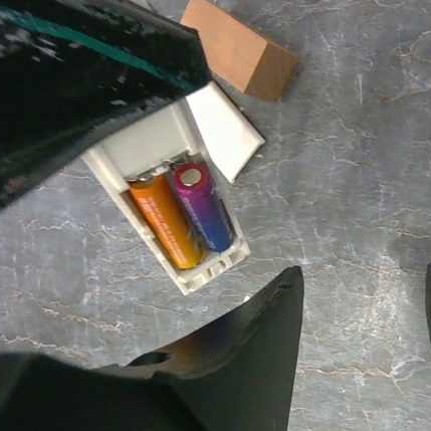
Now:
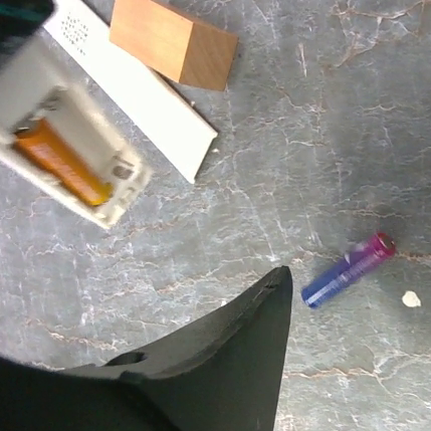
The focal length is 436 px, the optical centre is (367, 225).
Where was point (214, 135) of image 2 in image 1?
[261, 141]
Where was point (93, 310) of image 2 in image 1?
[99, 291]
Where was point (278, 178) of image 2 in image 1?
[321, 190]
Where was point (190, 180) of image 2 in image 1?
[229, 179]
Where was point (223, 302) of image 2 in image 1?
[246, 298]
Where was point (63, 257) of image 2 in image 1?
[72, 235]
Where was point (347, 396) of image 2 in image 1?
[361, 393]
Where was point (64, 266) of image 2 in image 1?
[72, 244]
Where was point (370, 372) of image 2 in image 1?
[386, 373]
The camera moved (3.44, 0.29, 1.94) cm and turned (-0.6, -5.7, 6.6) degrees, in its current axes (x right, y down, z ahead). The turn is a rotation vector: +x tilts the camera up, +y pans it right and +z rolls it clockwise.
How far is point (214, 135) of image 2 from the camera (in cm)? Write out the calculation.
Same point in image 1: (261, 141)
Lens distortion: small
Corrected for the turn = (261, 141) rotated by (0.6, 5.7, -6.6) degrees = (297, 148)
Disparity in x = 297 − 214 = 83 px
Pixels from centre = 297 − 367 = -70 px
Depth = (focal length × move right − pixels from centre × move ahead) / disparity = (436 × 3.44 − (-70) × 1.94) / 83 = (1499.84 − (-135.8)) / 83 = 1635.64 / 83 = 19.7 cm
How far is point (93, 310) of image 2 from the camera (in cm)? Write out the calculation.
Same point in image 1: (99, 291)
Lens distortion: small
Corrected for the turn = (99, 291) rotated by (0.6, 5.7, -6.6) degrees = (164, 309)
Disparity in x = 164 − 93 = 71 px
Pixels from centre = 164 − 367 = -203 px
Depth = (focal length × move right − pixels from centre × move ahead) / disparity = (436 × 3.44 − (-203) × 1.94) / 71 = (1499.84 − (-393.82)) / 71 = 1893.66 / 71 = 26.7 cm
